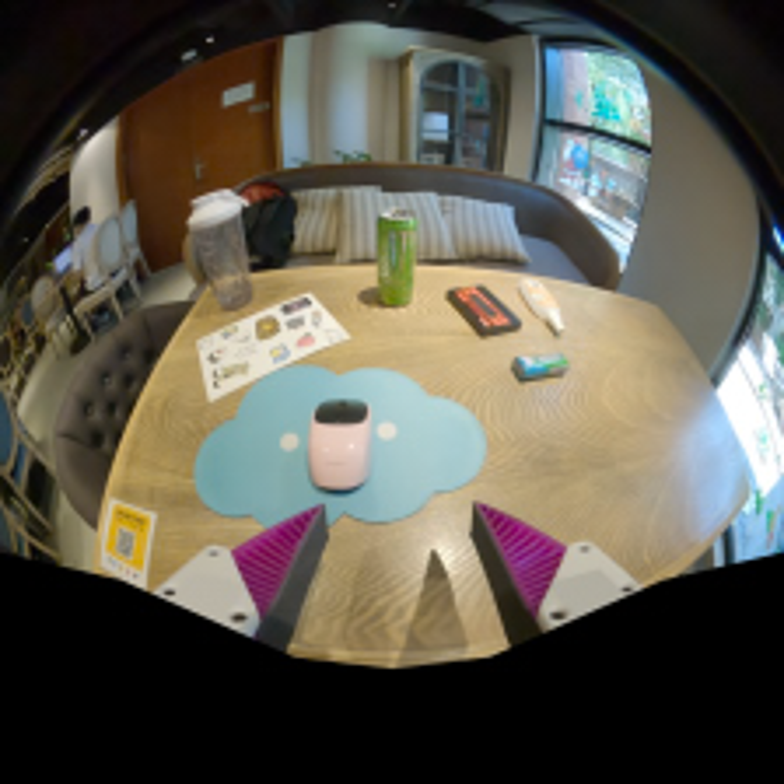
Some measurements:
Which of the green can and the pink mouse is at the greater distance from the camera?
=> The green can
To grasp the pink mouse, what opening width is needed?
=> Approximately 5.6 cm
